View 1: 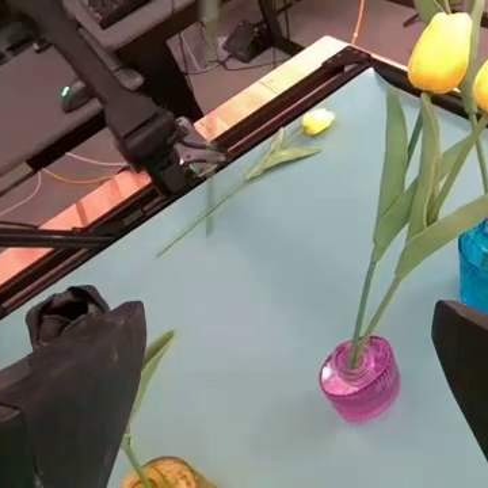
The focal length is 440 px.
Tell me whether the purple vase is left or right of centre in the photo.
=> Right.
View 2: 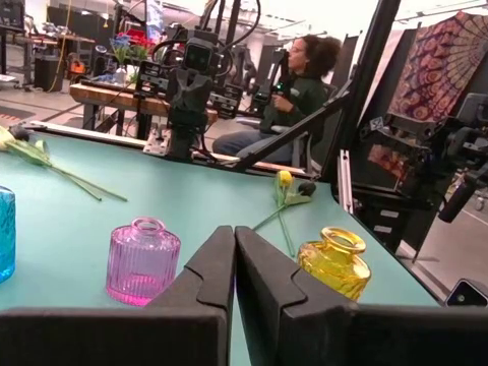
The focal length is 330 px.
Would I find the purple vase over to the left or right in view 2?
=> Left.
